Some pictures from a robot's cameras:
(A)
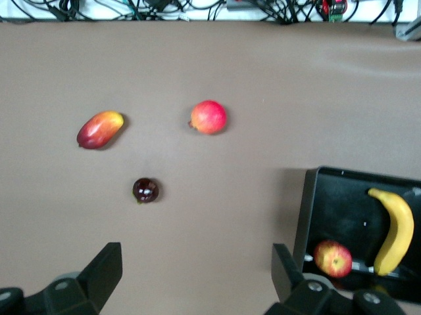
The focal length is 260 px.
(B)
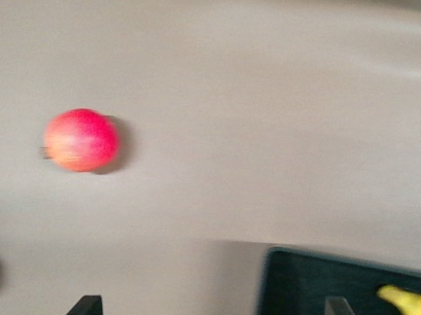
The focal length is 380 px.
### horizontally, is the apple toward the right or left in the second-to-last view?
Right

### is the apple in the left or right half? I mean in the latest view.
Left

